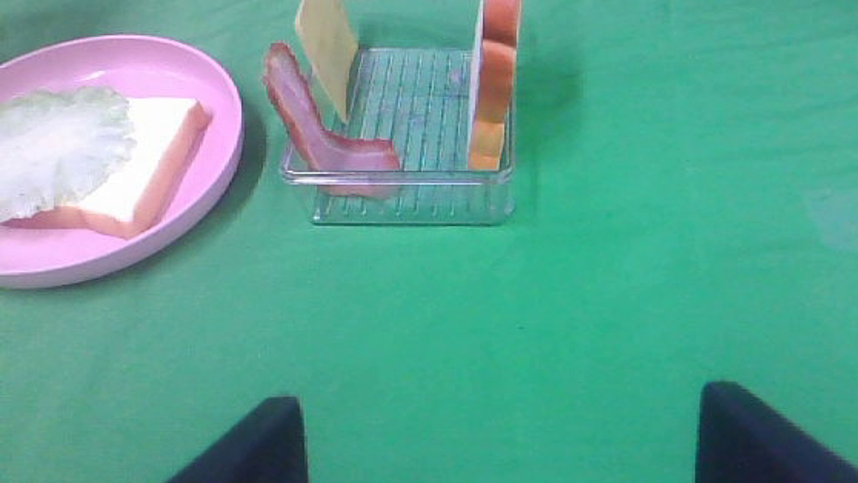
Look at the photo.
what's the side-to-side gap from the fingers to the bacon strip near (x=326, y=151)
left 9.4 centimeters
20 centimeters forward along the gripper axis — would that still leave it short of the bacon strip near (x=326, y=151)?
yes
